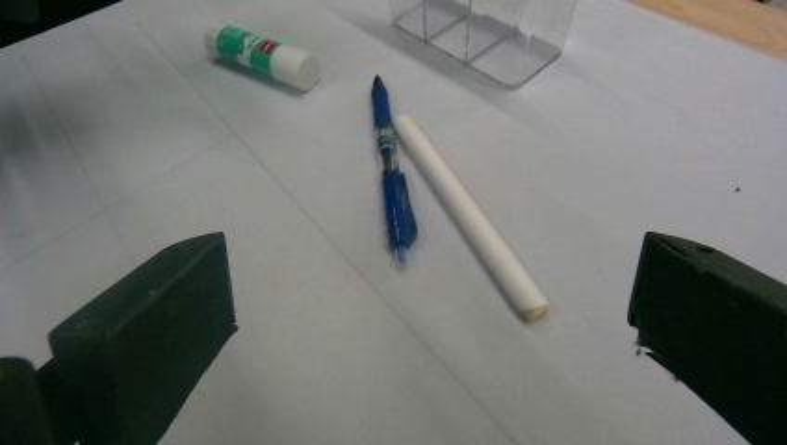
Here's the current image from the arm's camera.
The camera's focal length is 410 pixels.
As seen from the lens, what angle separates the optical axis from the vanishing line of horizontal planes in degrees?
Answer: 57 deg
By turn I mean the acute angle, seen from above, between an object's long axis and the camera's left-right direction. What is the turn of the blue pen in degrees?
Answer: 83 deg
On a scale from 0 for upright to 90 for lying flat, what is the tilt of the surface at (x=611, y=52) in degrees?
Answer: 90 deg
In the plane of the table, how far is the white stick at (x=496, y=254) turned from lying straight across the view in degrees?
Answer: 65 deg
